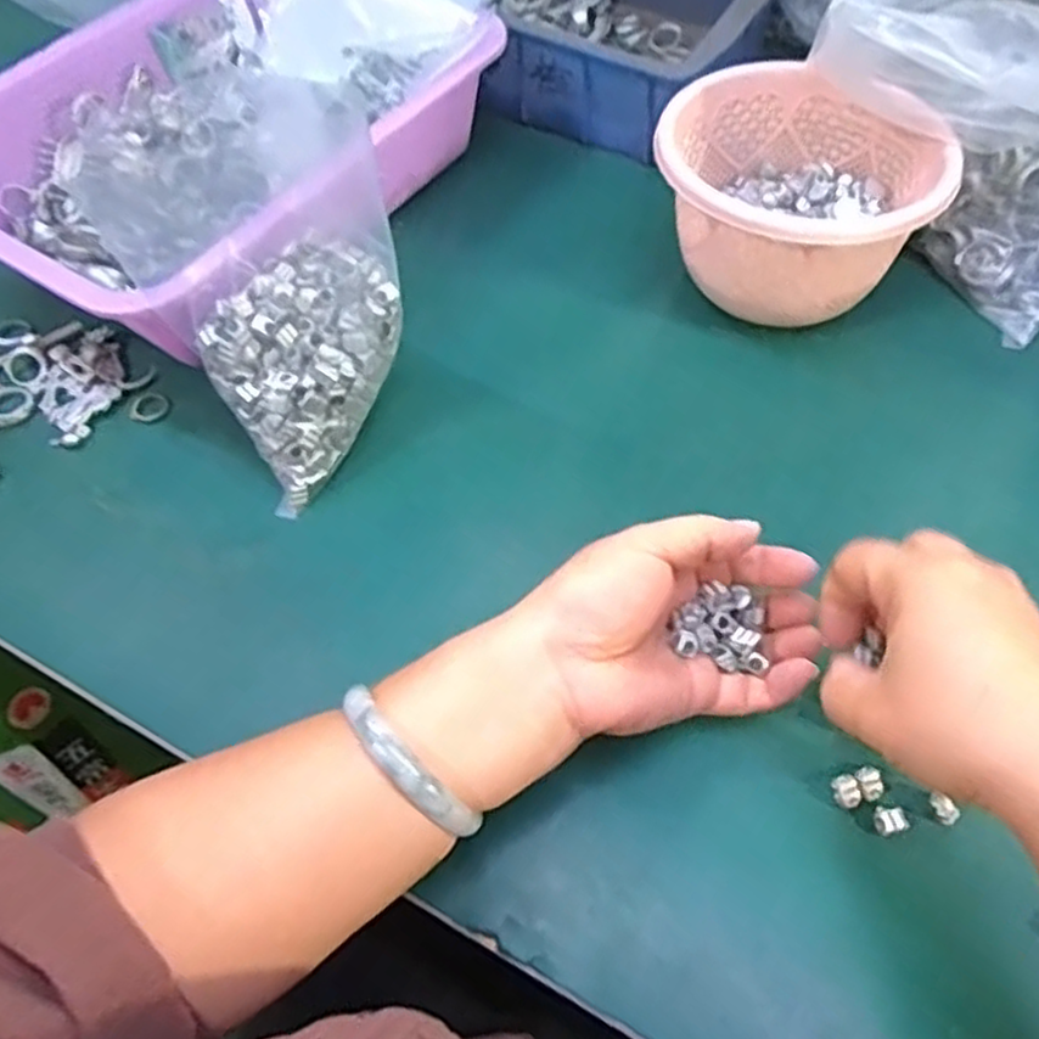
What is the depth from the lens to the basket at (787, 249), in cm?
46.9
